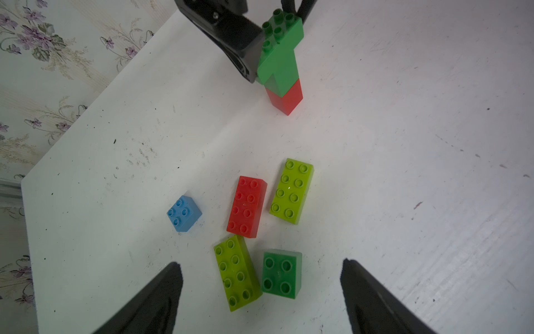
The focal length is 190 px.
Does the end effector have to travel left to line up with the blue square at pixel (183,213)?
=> Yes
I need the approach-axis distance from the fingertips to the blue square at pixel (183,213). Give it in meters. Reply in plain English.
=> Along the gripper's pointing direction, the blue square at pixel (183,213) lies ahead of the fingertips by 0.128 m.
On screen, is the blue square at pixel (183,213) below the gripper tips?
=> No.
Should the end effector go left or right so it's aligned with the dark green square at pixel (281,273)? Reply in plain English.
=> To center on the dark green square at pixel (281,273), the arm must translate right.
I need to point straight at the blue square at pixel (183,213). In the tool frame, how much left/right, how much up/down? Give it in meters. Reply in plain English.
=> In the gripper's own frame, pointing the fingers straight at the blue square at pixel (183,213) calls for a shift of 0.104 m to the left and 0.075 m down.
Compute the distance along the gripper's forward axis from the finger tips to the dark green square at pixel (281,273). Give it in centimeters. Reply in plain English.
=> Measured along the approach axis, the fingertips are short of the dark green square at pixel (281,273) by 4.7 cm.
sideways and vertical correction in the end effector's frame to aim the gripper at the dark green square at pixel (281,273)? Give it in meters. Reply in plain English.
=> To line the gripper up with the dark green square at pixel (281,273) in its own frame, it should move 0.016 m to the right and 0.070 m down.
